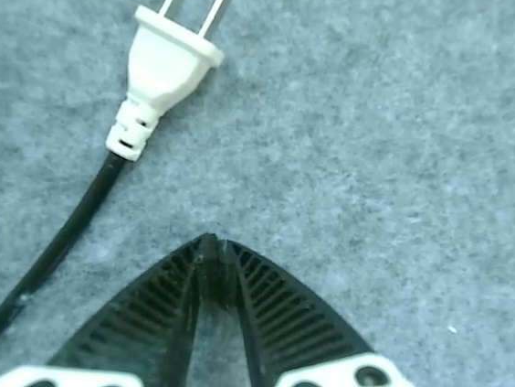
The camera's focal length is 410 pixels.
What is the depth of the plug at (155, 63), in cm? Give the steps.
True size ≈ 2.0 cm
Edges: (129, 57), (204, 75)
Size in pixels = √((204 − 129)² + (75 − 57)²) = 77 px
Distance = focal length × true size / size in pixels = 410 × 2.0 / 77 = 10.6 cm
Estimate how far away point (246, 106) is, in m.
0.121
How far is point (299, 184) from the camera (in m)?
0.121
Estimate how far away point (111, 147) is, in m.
0.113
